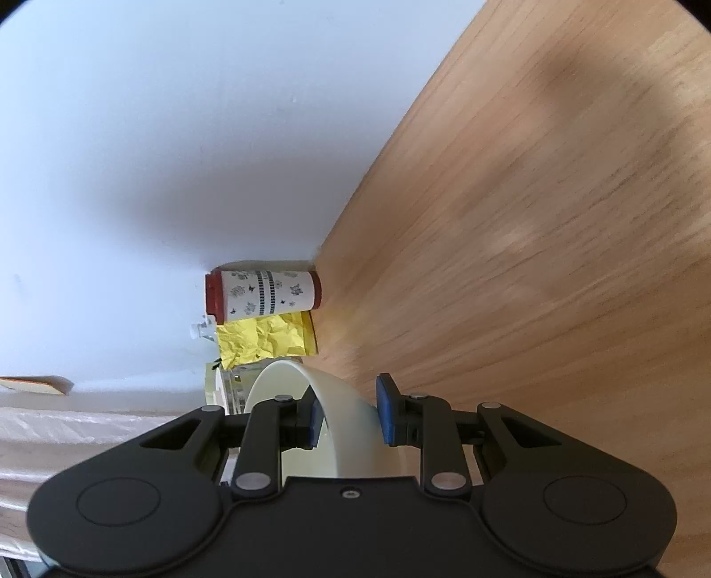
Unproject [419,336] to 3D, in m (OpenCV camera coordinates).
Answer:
(0.062, 0.025, 0.318)

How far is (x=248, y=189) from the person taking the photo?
0.348 metres

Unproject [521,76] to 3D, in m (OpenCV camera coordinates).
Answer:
(0.114, -0.161, 0.164)

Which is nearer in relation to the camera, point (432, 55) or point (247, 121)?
point (432, 55)

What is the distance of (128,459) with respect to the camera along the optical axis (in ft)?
0.177

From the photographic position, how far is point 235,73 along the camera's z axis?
20.4cm

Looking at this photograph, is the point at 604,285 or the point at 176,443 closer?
the point at 176,443

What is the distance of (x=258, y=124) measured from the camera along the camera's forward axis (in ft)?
0.867

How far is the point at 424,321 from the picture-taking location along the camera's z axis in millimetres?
310

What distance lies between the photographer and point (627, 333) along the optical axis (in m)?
0.135

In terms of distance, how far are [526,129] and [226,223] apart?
0.357 metres

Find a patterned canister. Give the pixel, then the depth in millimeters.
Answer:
(262, 295), 501 millimeters

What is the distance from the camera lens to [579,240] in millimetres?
158

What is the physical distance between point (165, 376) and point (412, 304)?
3.403 ft

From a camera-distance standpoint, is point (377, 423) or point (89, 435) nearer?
point (377, 423)

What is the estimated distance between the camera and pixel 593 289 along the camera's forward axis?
15.4 centimetres

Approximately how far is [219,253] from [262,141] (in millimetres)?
220

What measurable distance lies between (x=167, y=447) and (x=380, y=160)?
13.76 inches
